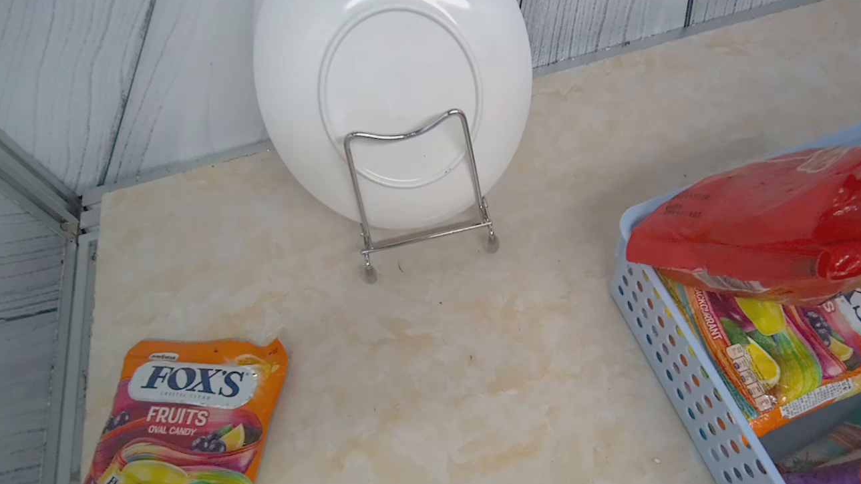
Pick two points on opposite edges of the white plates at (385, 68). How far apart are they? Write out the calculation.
True span: about 19.1 cm
Opposite edges: (253, 68), (532, 68)
Span in the image = 532 - 253 = 279 px
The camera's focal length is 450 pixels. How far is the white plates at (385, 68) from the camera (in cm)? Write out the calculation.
Distance from the camera = focal length * true span / span in the image = 450 * 19.1 / 279 = 30.8 cm
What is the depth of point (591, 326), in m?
0.37
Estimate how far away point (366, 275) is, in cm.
38.9
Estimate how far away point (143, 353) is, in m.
0.36
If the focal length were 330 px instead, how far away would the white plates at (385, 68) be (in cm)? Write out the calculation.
Distance from the camera = focal length * true span / span in the image = 330 * 19.1 / 279 = 22.6 cm
